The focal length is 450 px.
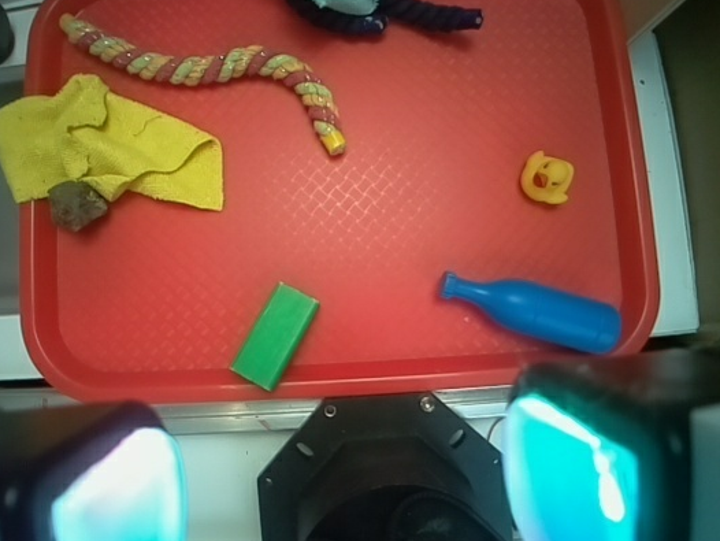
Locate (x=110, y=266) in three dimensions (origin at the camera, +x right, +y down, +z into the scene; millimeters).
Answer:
(-168, -3, 296)

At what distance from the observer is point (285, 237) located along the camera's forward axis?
0.994 ft

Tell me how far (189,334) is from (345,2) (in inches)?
9.58

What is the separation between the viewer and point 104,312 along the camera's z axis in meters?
0.292

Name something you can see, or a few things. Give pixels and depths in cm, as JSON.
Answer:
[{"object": "small matte green brick-shaped block", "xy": [274, 334], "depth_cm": 27.3}]

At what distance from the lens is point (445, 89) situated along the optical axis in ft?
1.038

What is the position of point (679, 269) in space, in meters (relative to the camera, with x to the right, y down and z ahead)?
(0.229, -0.001, 0.316)

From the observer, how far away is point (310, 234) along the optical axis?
0.997 ft

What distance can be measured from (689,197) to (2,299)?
0.494m

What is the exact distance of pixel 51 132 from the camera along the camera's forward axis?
286mm

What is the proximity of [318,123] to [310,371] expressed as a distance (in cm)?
16.4

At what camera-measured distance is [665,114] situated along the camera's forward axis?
0.325 meters

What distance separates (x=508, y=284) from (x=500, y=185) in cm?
7.1

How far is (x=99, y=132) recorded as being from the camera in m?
0.293

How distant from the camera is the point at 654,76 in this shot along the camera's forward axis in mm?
327
